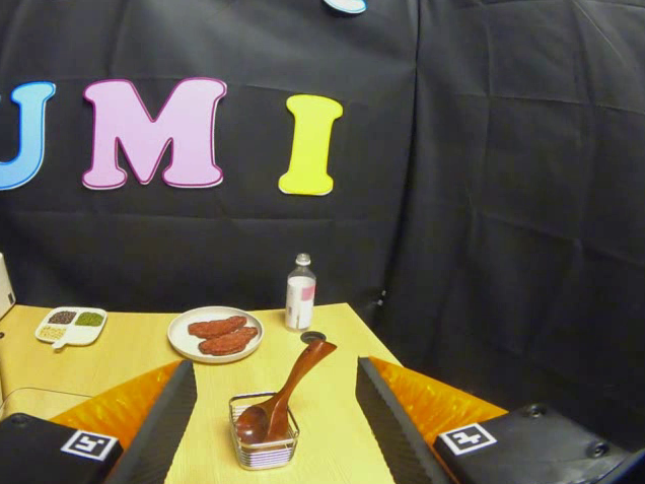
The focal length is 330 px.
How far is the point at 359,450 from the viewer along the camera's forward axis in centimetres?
37.3

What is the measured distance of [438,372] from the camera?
923 millimetres

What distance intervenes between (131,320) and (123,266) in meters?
0.180

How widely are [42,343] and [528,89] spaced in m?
1.397

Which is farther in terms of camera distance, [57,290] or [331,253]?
[331,253]

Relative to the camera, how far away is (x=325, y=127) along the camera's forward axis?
0.865m

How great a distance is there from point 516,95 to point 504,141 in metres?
0.164

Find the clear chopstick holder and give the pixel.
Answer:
(263, 450)

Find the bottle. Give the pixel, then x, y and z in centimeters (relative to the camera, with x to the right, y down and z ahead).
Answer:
(300, 291), at (-4.3, 11.6, 66.8)

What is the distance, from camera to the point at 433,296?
96.5 centimetres

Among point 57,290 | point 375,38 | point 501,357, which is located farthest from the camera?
point 375,38

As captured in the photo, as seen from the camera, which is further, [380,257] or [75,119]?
[380,257]

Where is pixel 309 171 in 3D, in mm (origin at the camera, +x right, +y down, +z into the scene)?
(-32, -217, 882)

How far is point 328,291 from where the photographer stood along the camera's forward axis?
1.016 metres

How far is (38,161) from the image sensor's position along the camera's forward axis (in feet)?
1.774

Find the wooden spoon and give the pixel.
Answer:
[285,390]

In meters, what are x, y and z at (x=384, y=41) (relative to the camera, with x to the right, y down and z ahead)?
(0.239, -0.743, 0.883)

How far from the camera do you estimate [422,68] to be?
946mm

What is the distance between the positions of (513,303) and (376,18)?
1084 mm

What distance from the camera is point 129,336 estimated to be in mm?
580
